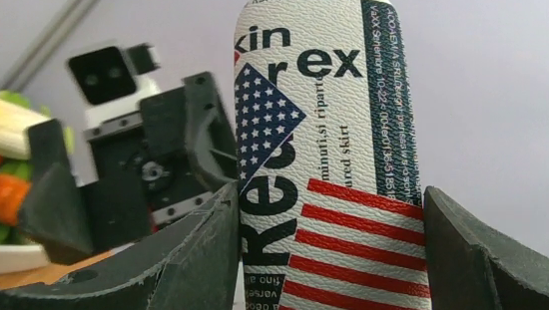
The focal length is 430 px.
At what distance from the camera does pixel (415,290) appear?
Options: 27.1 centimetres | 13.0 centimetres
13.0 centimetres
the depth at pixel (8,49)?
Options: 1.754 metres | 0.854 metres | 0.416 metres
0.854 metres
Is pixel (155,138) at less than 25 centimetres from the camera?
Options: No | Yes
No
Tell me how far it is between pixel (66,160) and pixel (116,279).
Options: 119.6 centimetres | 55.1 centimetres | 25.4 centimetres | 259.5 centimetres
25.4 centimetres
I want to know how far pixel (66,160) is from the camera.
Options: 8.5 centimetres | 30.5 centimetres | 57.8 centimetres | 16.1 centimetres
30.5 centimetres
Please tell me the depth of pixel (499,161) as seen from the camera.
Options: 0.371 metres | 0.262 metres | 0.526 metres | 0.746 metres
0.746 metres
